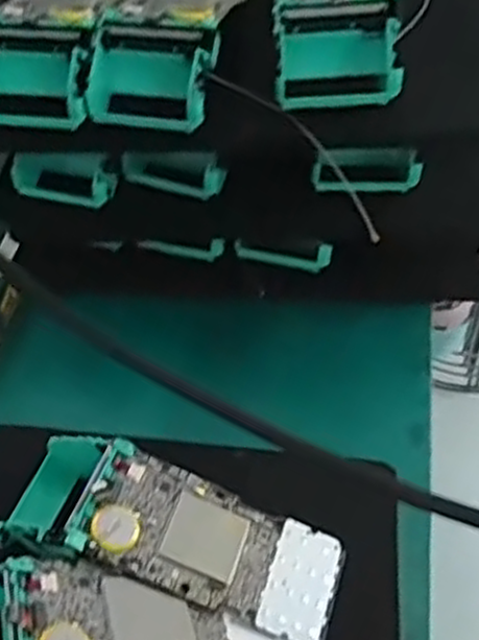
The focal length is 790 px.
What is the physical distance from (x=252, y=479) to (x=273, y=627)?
10.8cm

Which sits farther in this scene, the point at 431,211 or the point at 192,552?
the point at 431,211

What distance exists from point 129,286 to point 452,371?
3.513ft

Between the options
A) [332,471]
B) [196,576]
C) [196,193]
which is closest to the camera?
[196,576]

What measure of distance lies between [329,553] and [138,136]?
27.4 centimetres

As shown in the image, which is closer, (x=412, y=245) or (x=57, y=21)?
(x=57, y=21)

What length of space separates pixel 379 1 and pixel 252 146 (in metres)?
0.114

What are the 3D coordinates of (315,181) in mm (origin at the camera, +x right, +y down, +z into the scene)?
(50, -91, 552)

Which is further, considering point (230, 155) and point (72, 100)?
point (230, 155)

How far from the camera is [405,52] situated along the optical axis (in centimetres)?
50.0

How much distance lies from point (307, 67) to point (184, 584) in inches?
12.35

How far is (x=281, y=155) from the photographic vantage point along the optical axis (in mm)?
548

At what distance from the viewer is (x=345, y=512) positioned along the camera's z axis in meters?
0.459

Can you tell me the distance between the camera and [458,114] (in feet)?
1.567

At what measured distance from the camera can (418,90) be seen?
485mm

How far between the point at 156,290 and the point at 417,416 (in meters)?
0.211

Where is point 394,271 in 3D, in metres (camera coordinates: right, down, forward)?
(0.108, -0.032, 0.578)

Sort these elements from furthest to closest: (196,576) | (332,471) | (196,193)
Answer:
(196,193)
(332,471)
(196,576)

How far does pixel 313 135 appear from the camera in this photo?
1.614 ft

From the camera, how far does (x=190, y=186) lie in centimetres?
54.4

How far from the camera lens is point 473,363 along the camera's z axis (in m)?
1.541

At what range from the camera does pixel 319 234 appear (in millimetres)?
572

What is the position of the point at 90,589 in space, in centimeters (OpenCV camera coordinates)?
(-7.2, 13.0, 36.8)
